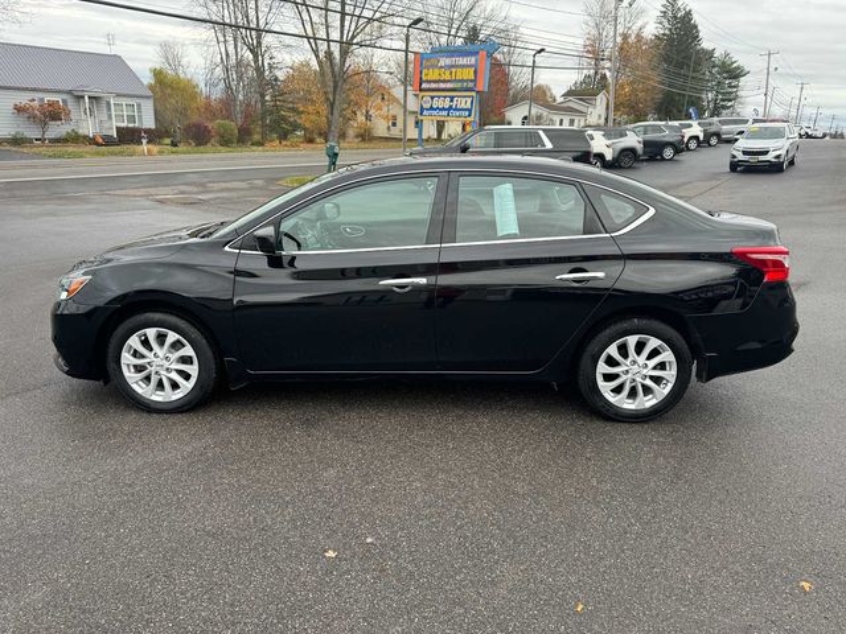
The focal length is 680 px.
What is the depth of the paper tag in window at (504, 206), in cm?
421.9
